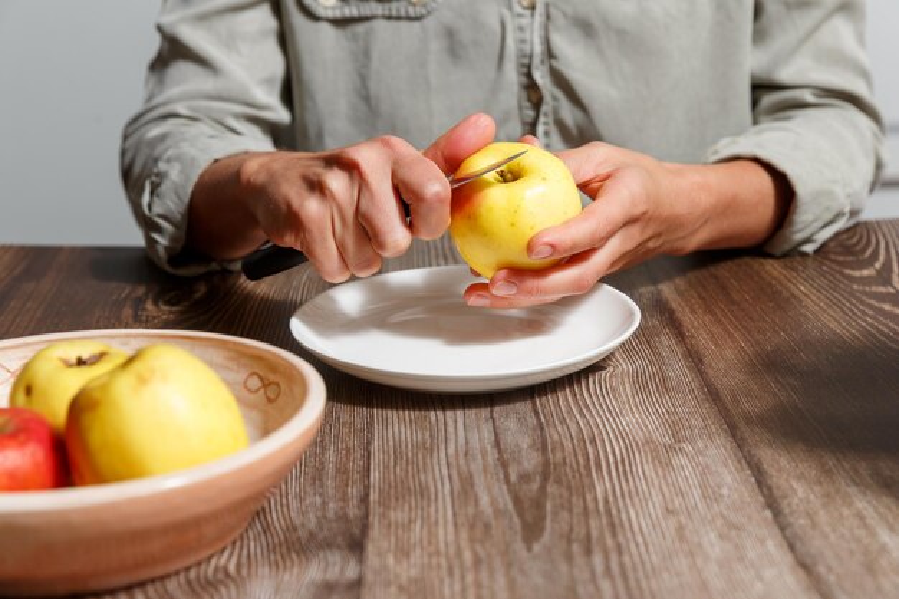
Question: What's the depth of the spot at pixel (167, 68) in this frame?
1: 25.6 in
2: 100.2 in
3: 50.6 in
Answer: 3

Question: Give an estimate of the distance between the white ceramic plate at (457, 332) and the yellow apple at (152, 418).
1: 11.3 in
2: 17.2 in
Answer: 1

Question: distance camera the white ceramic plate at (457, 332)
1: 39.7 in
2: 58.1 in
3: 124.4 in
4: 85.0 in
Answer: 1

Question: Compute the depth of the knife at (295, 256) in camera coordinates.
1: 24.1 in
2: 41.2 in
3: 14.1 in
4: 8.2 in
Answer: 2

